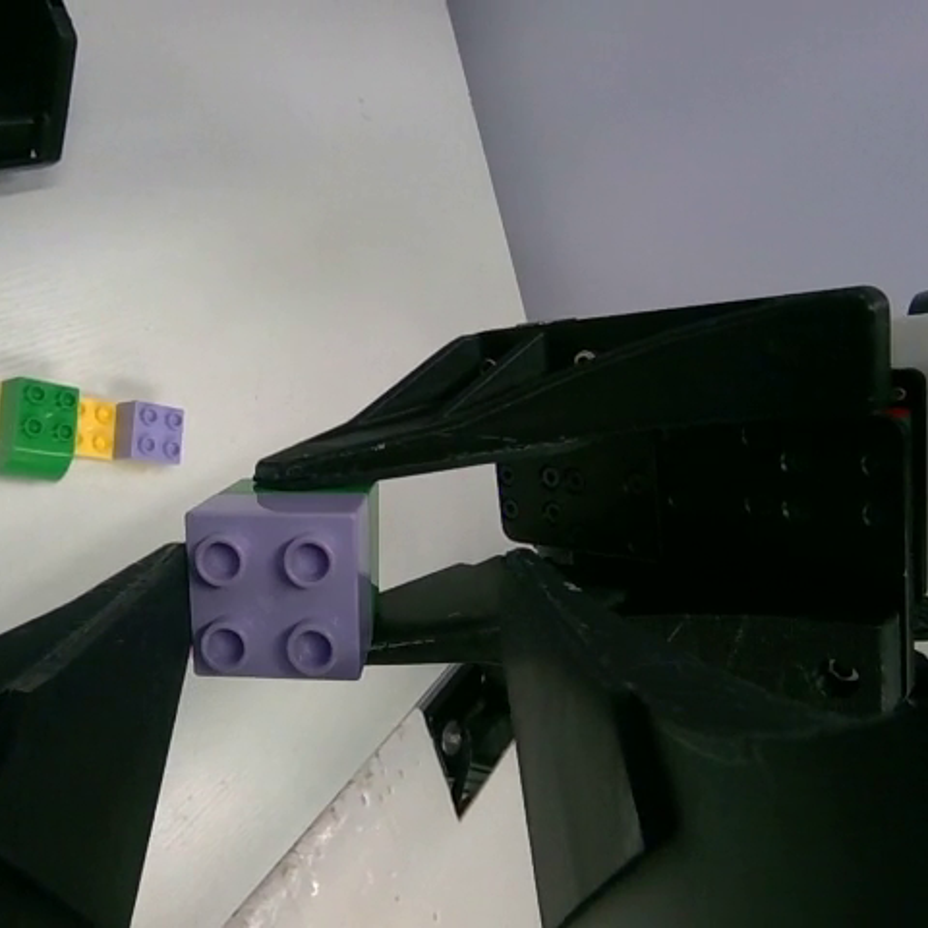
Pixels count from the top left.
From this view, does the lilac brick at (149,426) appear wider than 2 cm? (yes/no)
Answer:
yes
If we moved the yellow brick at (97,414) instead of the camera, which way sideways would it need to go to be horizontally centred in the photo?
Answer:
right
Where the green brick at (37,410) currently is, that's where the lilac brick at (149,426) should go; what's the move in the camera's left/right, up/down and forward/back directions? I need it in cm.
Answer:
left by 4.0 cm / up by 0.4 cm / back by 4.9 cm
